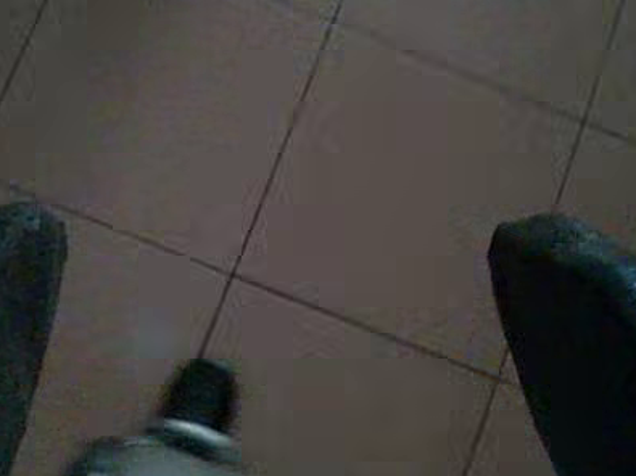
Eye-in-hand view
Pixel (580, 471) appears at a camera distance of 3.2 in.
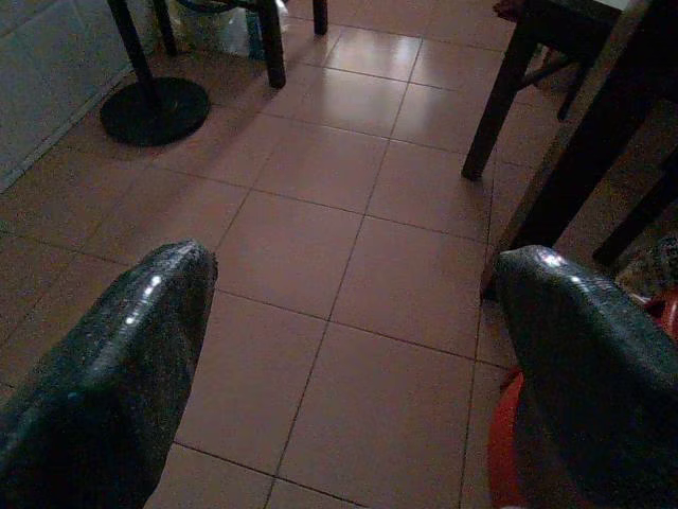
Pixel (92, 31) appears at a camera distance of 45.2 in.
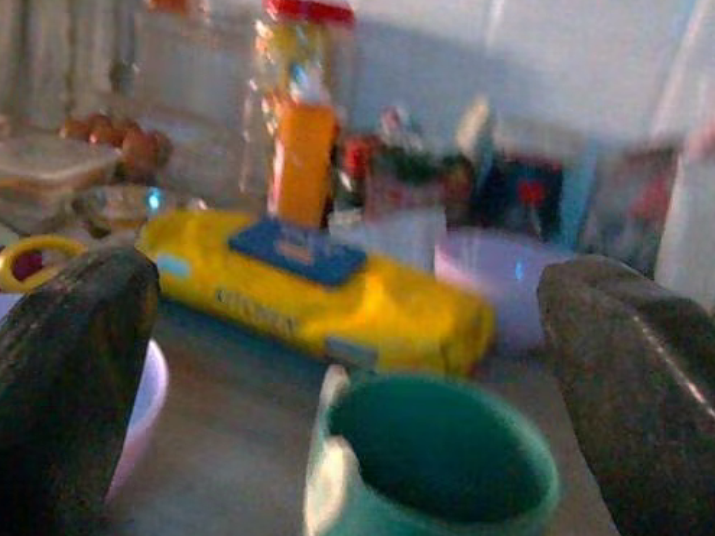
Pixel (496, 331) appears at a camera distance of 16.7 in.
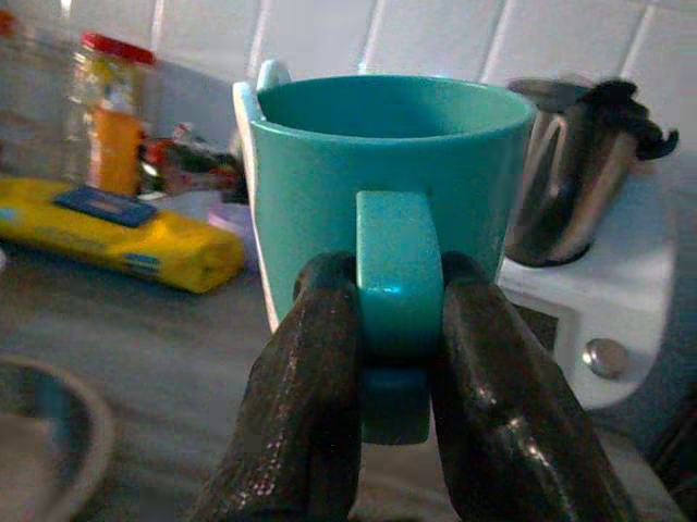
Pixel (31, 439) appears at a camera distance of 8.9 in.
